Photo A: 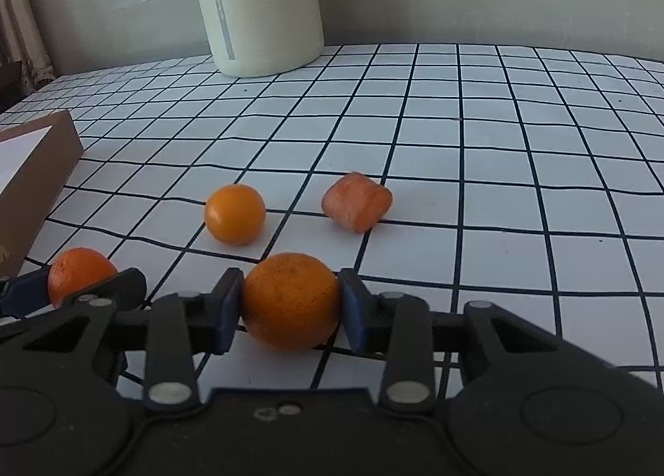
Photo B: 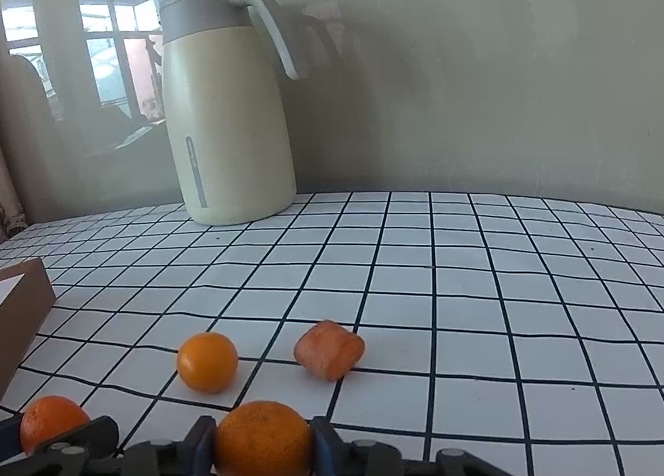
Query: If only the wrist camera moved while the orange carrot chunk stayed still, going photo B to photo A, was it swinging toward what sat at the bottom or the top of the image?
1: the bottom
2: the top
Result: 1
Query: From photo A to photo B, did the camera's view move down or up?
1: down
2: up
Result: 2
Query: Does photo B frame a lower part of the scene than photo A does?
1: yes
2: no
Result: 2
